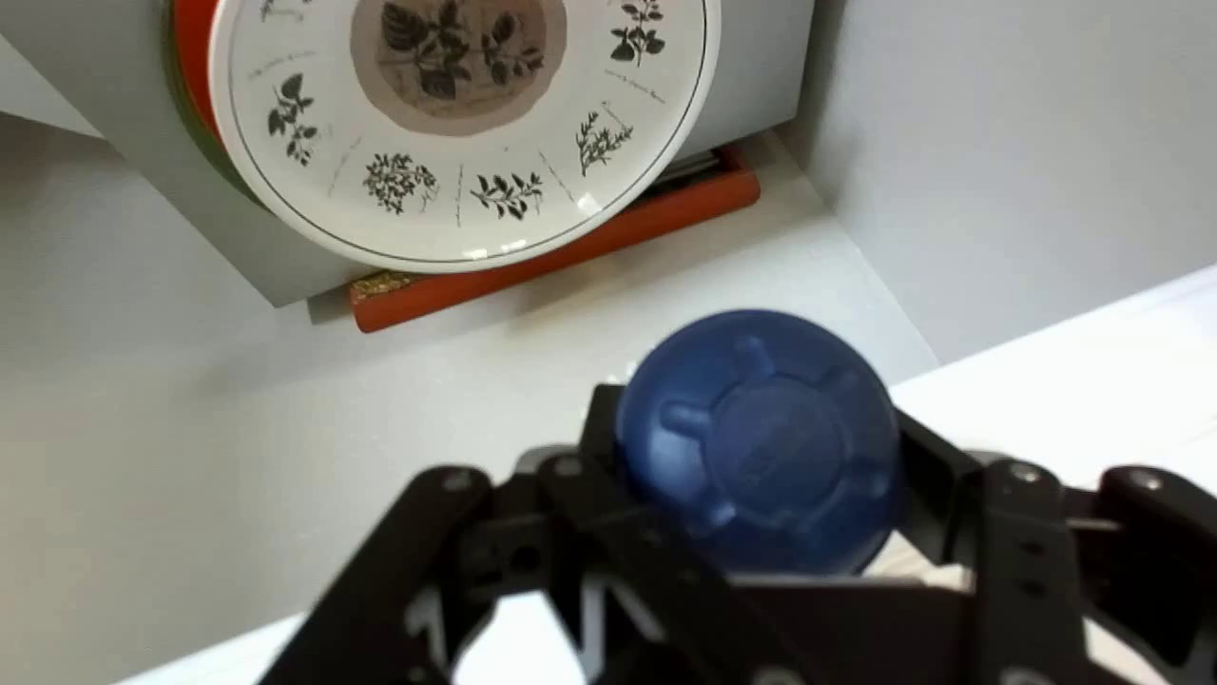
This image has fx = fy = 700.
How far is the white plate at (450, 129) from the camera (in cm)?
50.8
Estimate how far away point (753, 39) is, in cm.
62.0
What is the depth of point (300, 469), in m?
0.648
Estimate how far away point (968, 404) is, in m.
0.276
